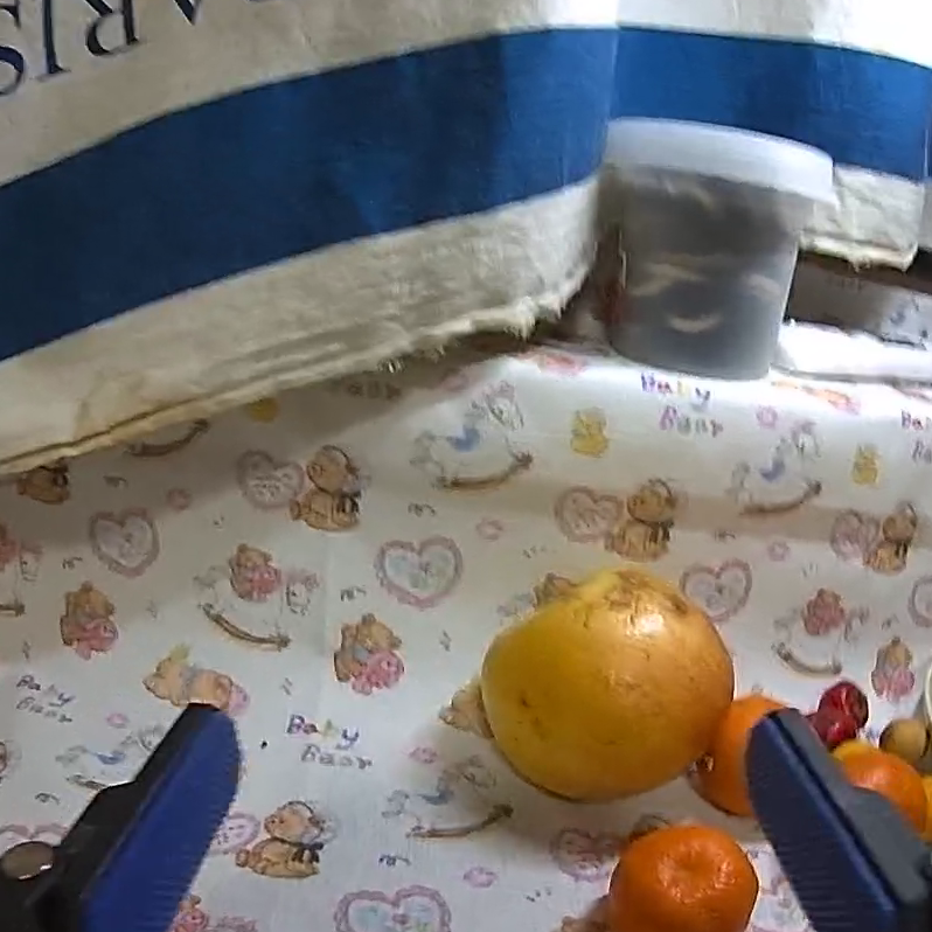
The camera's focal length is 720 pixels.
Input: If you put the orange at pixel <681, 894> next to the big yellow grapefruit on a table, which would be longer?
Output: The big yellow grapefruit.
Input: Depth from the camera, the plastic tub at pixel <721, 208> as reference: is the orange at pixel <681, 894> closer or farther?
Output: Closer.
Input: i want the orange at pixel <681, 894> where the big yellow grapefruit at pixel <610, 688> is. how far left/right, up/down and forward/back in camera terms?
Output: Left: 1.6 cm / up: 5.3 cm / forward: 4.2 cm.
